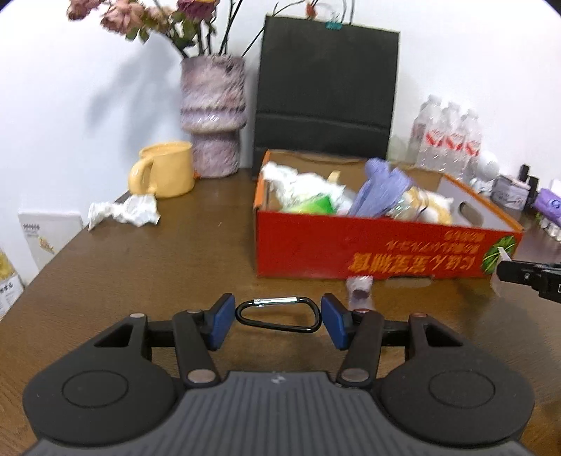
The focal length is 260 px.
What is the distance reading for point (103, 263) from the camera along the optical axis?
24.6 cm

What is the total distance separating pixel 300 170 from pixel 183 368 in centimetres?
39.0

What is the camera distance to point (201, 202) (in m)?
0.397

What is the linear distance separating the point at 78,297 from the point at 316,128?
0.446 m

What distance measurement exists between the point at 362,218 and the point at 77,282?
290 millimetres

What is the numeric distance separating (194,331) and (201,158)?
45.1 centimetres

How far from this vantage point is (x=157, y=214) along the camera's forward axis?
12.92 inches

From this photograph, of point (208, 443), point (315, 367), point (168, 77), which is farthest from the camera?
point (168, 77)

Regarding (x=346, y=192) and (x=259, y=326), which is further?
(x=346, y=192)

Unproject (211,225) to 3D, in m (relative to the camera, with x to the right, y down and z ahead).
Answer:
(-0.087, -0.012, 0.332)

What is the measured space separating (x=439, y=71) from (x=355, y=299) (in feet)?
1.976

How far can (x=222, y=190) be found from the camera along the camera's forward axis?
0.446 m

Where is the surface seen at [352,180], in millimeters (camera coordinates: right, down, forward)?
(125, -92, 426)

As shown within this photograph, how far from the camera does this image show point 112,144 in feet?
1.850

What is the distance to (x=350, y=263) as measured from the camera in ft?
0.774

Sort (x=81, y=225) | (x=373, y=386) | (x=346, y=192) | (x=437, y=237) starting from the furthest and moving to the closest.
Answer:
(x=81, y=225), (x=346, y=192), (x=437, y=237), (x=373, y=386)

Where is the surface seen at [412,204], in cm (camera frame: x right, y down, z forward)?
(17.5, -4.0, 30.9)

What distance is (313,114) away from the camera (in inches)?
17.11

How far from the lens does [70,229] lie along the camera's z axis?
2.254 ft

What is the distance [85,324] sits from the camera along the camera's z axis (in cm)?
17.2

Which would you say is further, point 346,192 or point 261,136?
point 261,136

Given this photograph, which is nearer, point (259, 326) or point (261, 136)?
point (259, 326)

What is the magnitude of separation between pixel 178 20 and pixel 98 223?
375 millimetres
